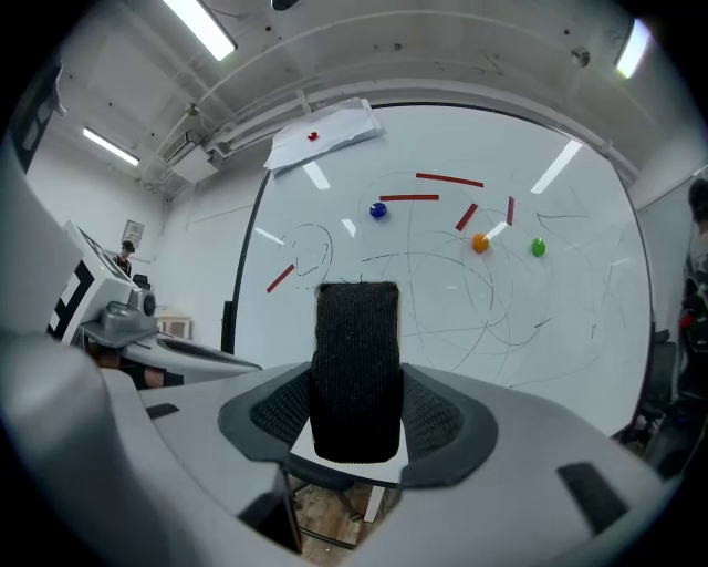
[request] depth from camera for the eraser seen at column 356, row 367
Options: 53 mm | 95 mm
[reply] 95 mm
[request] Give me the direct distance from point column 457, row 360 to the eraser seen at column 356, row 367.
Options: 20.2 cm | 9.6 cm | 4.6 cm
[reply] 20.2 cm
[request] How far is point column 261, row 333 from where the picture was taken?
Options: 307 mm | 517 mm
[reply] 307 mm
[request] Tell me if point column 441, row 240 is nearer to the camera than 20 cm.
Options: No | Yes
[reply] No
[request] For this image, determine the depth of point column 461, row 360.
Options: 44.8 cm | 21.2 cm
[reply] 21.2 cm
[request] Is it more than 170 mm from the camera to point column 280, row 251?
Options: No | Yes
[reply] Yes
